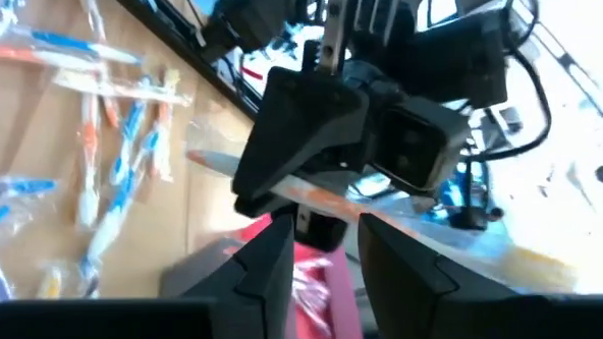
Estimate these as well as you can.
Distance from the claw tips to the toothbrush at [90, 199] is estimated at 11 inches.
